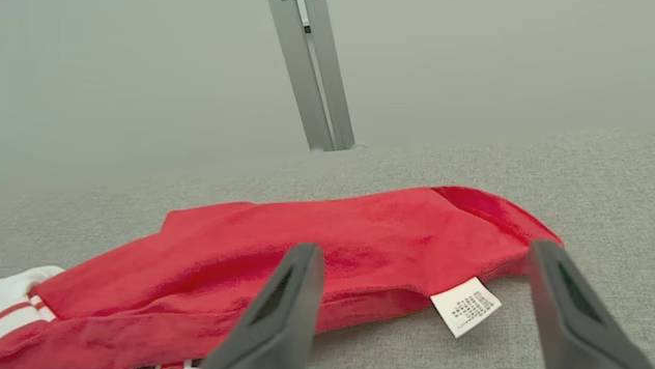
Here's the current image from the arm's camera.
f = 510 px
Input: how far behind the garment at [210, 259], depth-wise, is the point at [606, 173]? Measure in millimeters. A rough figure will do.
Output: 92 millimetres
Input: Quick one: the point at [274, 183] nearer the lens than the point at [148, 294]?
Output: Nope
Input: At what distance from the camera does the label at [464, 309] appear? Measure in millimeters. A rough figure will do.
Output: 236 millimetres
